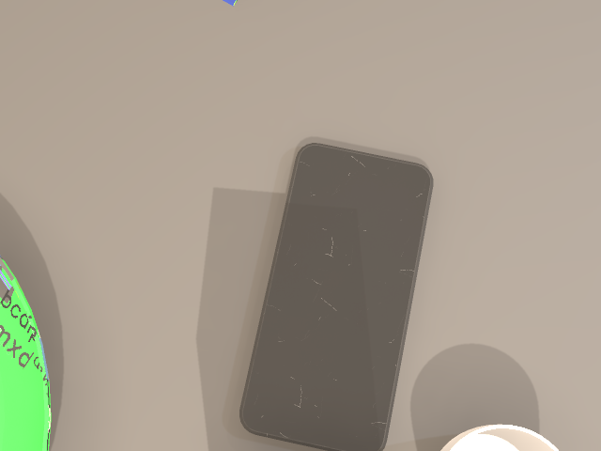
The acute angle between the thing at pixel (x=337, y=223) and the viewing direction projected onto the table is 12 degrees.
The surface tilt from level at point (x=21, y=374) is 27 degrees.
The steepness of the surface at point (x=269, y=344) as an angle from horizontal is 0 degrees.
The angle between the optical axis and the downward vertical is 12 degrees.
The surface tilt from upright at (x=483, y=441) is 90 degrees.
